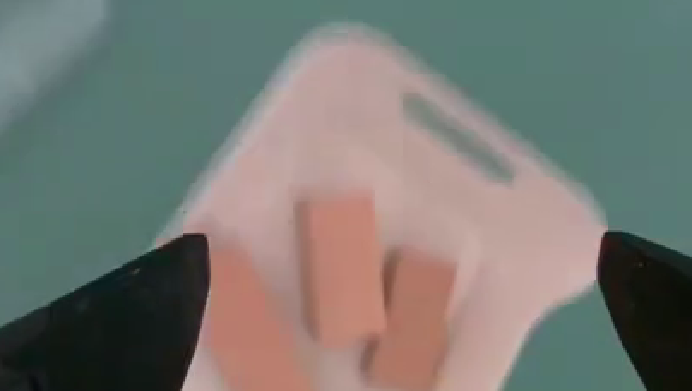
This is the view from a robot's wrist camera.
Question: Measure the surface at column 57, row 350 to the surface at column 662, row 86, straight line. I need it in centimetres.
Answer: about 34.7cm

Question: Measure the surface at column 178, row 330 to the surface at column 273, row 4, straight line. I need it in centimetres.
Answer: about 20.2cm

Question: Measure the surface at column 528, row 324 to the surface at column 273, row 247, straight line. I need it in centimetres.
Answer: about 13.8cm

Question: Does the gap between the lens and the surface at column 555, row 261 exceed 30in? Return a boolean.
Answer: false

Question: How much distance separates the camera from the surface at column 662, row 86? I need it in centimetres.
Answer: about 32.0cm

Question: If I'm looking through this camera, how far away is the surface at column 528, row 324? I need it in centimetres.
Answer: about 28.7cm

